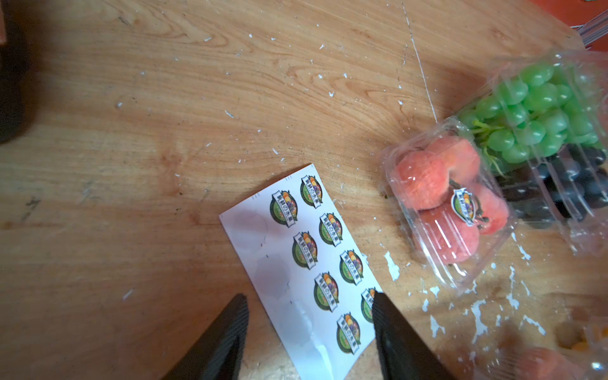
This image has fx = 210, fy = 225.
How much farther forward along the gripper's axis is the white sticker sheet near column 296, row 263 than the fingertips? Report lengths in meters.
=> About 0.040 meters
